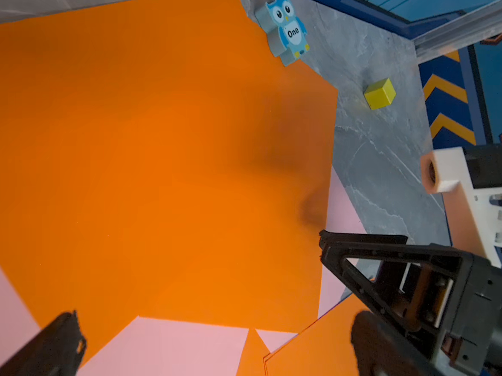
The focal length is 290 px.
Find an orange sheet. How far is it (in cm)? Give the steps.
Pixel: (126, 144)
Endpoints: (87, 9), (143, 315)
Span in pixels = √((143 − 87)² + (315 − 9)²) = 311 px
Real span ≈ 22.6 cm
Distance = focal length × real span / span in pixels = 290 × 22.6 / 311 = 21.1 cm
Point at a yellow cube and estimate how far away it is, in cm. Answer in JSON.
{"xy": [378, 94], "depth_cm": 43.2}
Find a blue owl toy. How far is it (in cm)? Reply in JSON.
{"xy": [276, 18], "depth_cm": 32.5}
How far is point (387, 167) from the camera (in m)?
0.458
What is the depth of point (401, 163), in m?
0.488
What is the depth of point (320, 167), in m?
0.363
